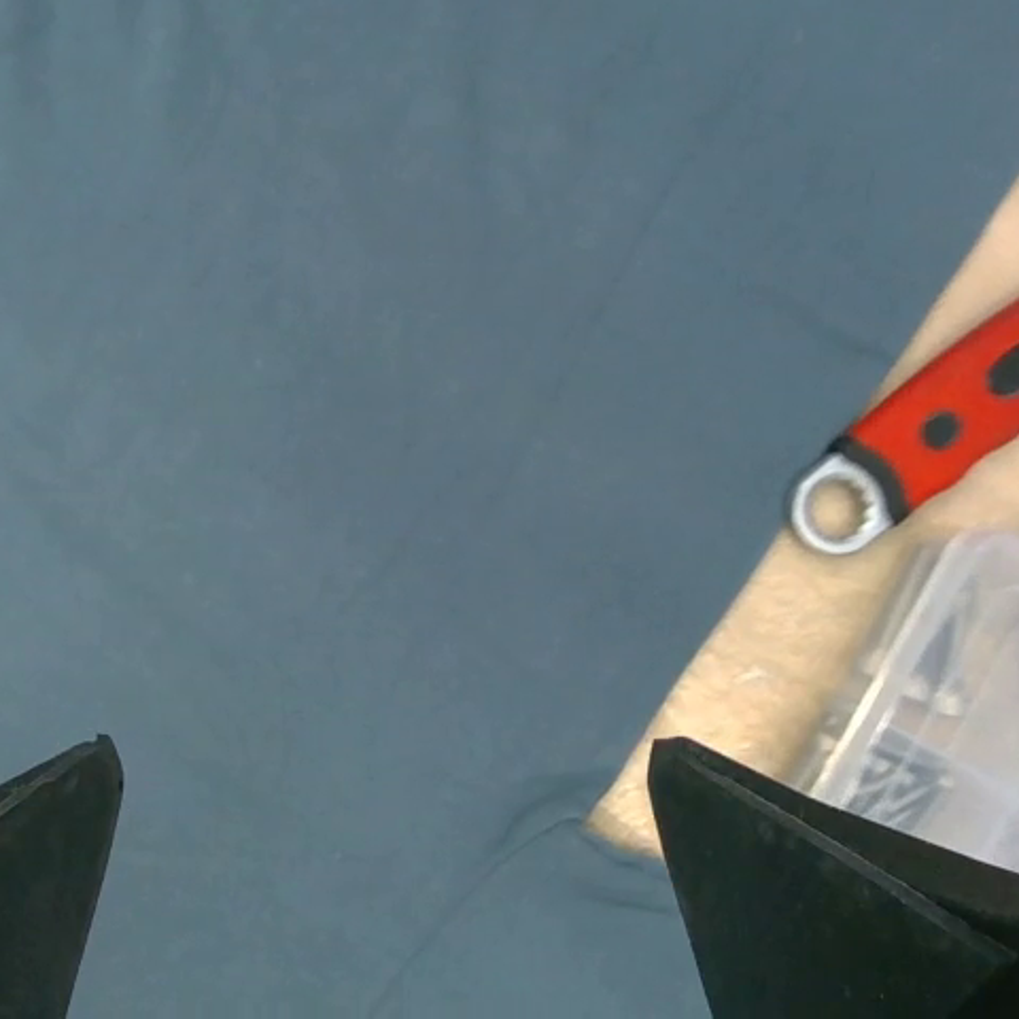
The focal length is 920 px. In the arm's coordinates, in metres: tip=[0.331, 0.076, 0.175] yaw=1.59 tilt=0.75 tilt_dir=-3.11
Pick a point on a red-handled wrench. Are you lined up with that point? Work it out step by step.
Red-handled wrench: at (966, 404)
Where the gripper would land if lowered vertically: (391, 636)
Error right in the image ≈ 0.190 m
Error up in the image ≈ 0.076 m
Image right, in the arm's axes = (cos(yaw), sin(yaw)) = (cos(1.59), sin(1.59)) = (-0.019, 1.000)
Image up, in the arm's axes = (-sin(yaw), cos(yaw)) = (-1.000, -0.019)
Move = error right · image right + error up · image up = 0.190 · (-0.019, 1.000) + 0.076 · (-1.000, -0.019) = (-0.080, 0.189) m
New position = tip + move = (0.331, 0.076) + (-0.080, 0.189) = (0.251, 0.265) m
Length of the move = √((-0.080)² + 0.189²) = 0.205 m
Lined up (within 0.02 m)? 0.205 ≥ 0.02, so no
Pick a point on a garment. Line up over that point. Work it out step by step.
Garment: at (185, 376)
Where the gripper would land if lowered vertically: (391, 636)
Error right in the image ≈ -0.068 m
Error up in the image ≈ 0.087 m
Image right, in the arm's axes = (cos(yaw), sin(yaw)) = (cos(1.59), sin(1.59)) = (-0.019, 1.000)
Image up, in the arm's axes = (-sin(yaw), cos(yaw)) = (-1.000, -0.019)
Move = error right · image right + error up · image up = -0.068 · (-0.019, 1.000) + 0.087 · (-1.000, -0.019) = (-0.086, -0.070) m
New position = tip + move = (0.331, 0.076) + (-0.086, -0.070) = (0.245, 0.006) m
Length of the move = √((-0.086)² + (-0.070)²) = 0.111 m
Lined up to begin with (within 0.02 m)? 0.111 ≥ 0.02, so no
